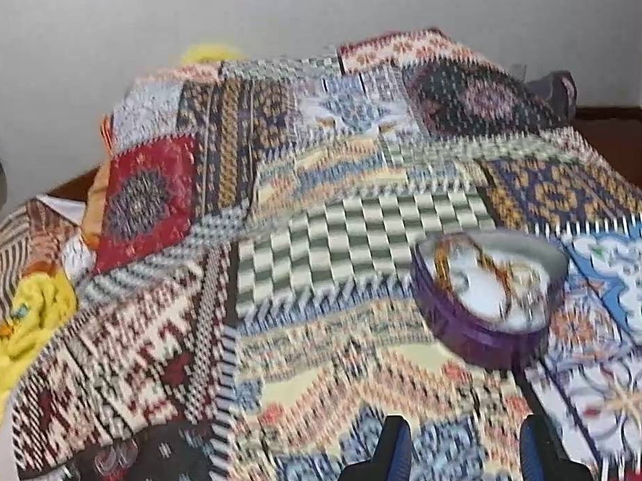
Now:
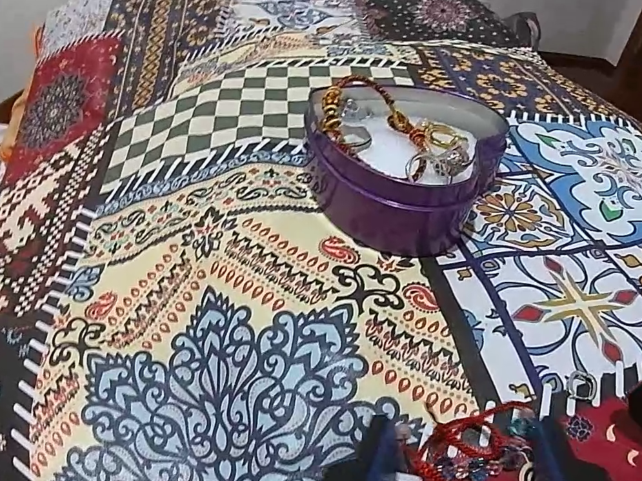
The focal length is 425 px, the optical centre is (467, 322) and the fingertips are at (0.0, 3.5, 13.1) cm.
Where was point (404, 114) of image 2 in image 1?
[489, 257]
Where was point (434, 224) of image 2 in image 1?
[522, 348]
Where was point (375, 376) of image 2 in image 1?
[494, 460]
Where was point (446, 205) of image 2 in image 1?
[530, 334]
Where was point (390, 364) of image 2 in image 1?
[503, 452]
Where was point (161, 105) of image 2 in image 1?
[270, 227]
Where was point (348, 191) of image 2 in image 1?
[458, 327]
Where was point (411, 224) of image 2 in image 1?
[506, 349]
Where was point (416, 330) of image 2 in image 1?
[517, 429]
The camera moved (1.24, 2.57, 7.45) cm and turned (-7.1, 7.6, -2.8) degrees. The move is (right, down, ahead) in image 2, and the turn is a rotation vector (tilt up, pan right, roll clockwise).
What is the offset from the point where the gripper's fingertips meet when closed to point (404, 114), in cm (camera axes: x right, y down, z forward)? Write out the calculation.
In image 1: (489, 257)
Lens distortion: too large to triangulate
Depth ≈ 19.7 cm
Right of the camera ≈ -3.2 cm
Down from the camera ≈ -10.6 cm
Offset = (right, down, depth) − fingertips = (-3.2, -10.6, 19.7) − (0.0, 3.5, 13.1) = (-3.2, -14.1, 6.6) cm
Is that point where the fingertips would close? no
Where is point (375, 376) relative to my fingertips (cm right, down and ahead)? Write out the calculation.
In image 1: (494, 460)
Lens distortion: small
Corrected for the turn = (494, 460) rotated by (7.1, -7.6, 2.8) degrees = (432, 404)
Parallax in x = 432 − 375 = 57 px
Pixels from centre = 432 − 467 = -35 px
Depth = (focal length × move right − pixels from centre × move ahead) / parallax = (425 × 1.24 − (-35) × 7.45) / 57 = (527 − (-260.75)) / 57 = 787.75 / 57 = 13.8 cm
Right of the camera = (x − centre x) × depth / focal length = (375 − 467) × 13.8 / 425 = -3.0 cm
Down from the camera = (y − centre y) × depth / focal length = (376 − 322) × 13.8 / 425 = 1.8 cm
Offset = (right, down, depth) − fingertips = (-3.0, 1.8, 13.8) − (0.0, 3.5, 13.1) = (-3.0, -1.7, 0.7) cm
Is that point where the fingertips would close? maybe
